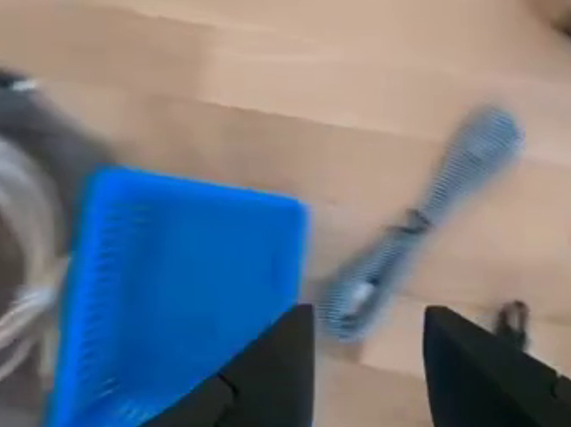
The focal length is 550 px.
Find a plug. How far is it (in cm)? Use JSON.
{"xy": [414, 229], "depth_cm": 33.2}
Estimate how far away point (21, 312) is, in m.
0.332
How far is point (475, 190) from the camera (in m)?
0.328
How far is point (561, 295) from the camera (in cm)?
33.1
